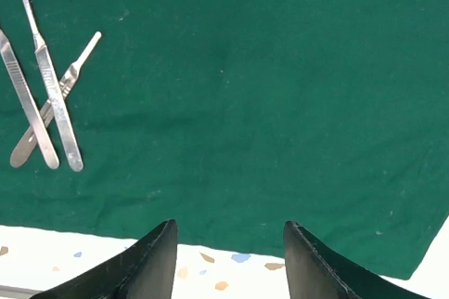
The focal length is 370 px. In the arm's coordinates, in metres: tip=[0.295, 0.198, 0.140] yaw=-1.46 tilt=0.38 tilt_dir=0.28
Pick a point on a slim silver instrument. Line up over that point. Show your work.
Slim silver instrument: at (12, 65)
Going straight down, the gripper lands at: (243, 124)
Error right in the picture ~ -0.158 m
Error up in the picture ~ 0.041 m
Picture right, in the arm's axes = (cos(yaw), sin(yaw)) = (cos(-1.46), sin(-1.46)) = (0.111, -0.994)
Picture up, in the arm's axes = (-sin(yaw), cos(yaw)) = (0.994, 0.111)
Move = error right * picture right + error up * picture up = -0.158 * (0.111, -0.994) + 0.041 * (0.994, 0.111) = (0.023, 0.162) m
New position = tip + move = (0.295, 0.198) + (0.023, 0.162) = (0.318, 0.360) m
Length of the move = sqrt(0.023**2 + 0.162**2) = 0.164 m
Lined up already (within 0.02 m)? 0.164 >= 0.02, so no
